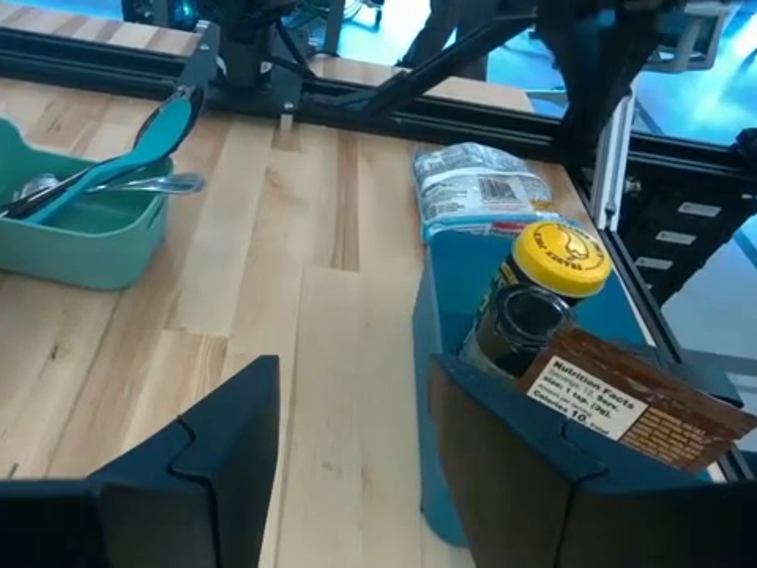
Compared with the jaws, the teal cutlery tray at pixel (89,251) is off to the left.
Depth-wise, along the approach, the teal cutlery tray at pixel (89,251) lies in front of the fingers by twenty centimetres.
